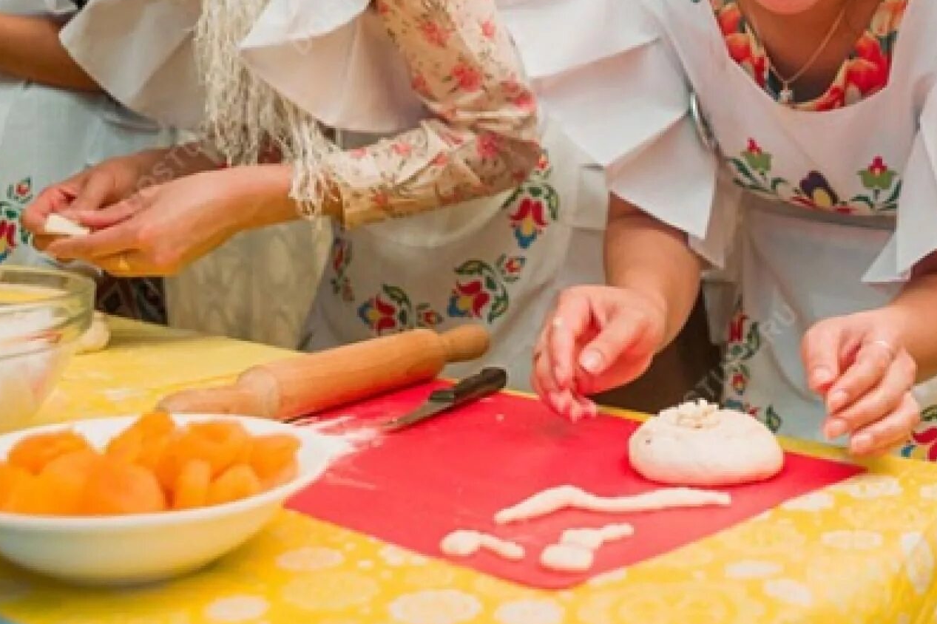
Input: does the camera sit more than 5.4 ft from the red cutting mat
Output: no
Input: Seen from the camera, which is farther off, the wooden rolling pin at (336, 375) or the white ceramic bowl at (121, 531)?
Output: The wooden rolling pin is the more distant one.
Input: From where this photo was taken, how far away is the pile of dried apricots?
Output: That's 3.7 ft.
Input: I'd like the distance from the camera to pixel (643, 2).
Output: I'd say 5.7 ft.
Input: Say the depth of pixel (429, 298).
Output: Looks like 6.5 ft.
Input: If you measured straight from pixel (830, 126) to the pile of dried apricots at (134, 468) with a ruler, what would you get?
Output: They're about 2.4 ft apart.
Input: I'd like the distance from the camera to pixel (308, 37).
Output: Its depth is about 5.9 ft.
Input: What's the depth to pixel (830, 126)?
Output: Roughly 5.4 ft.
